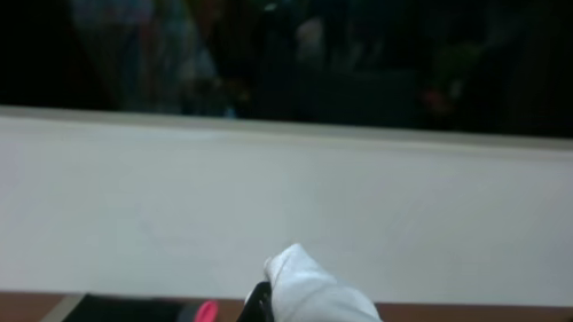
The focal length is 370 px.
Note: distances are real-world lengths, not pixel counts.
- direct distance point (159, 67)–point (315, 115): 30.2 cm
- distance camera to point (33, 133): 63.5 cm
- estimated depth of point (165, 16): 65.2 cm
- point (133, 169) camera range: 66.9 cm
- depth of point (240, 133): 65.6 cm
